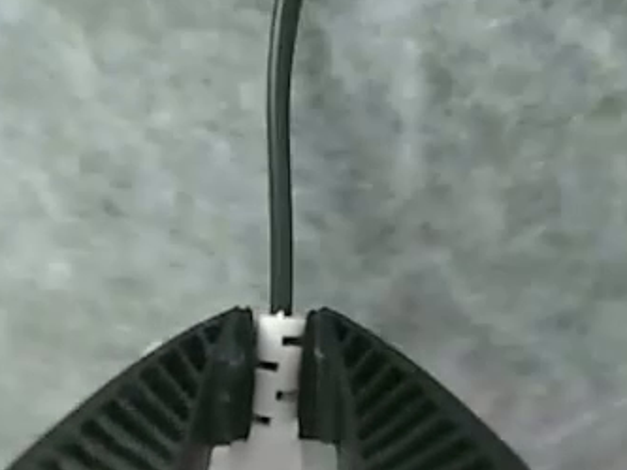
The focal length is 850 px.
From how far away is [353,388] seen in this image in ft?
0.372

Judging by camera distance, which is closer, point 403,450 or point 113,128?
point 403,450

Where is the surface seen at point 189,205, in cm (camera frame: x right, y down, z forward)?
(-2.0, -0.5, 14.0)

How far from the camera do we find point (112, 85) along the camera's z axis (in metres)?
0.136

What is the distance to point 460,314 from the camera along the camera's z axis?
14.3cm

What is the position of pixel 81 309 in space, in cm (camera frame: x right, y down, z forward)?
(-3.9, 1.2, 14.4)

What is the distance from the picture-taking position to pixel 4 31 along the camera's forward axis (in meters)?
0.136

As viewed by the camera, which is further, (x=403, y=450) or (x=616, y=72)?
(x=616, y=72)

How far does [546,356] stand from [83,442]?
0.081 meters

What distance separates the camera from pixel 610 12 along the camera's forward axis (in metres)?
0.131

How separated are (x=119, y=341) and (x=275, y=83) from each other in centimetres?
5.1

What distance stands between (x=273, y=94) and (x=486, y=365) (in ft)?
0.190

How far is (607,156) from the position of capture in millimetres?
137

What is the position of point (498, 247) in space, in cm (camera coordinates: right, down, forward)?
(3.0, 0.2, 14.0)

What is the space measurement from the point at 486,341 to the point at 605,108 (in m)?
0.043

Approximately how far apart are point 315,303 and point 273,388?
1.9 cm

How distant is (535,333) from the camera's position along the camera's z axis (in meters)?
0.144

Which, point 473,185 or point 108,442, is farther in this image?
point 473,185

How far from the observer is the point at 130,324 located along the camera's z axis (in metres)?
0.145

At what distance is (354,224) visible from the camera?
0.457ft
